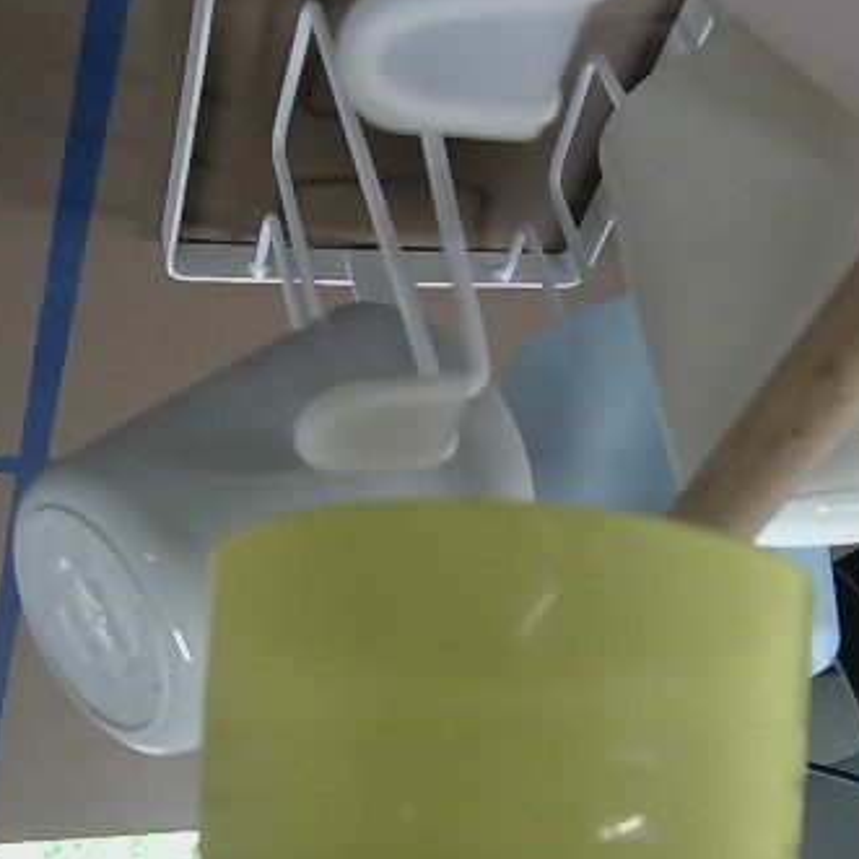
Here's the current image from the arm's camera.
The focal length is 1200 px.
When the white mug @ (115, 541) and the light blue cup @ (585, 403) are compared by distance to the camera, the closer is the white mug.
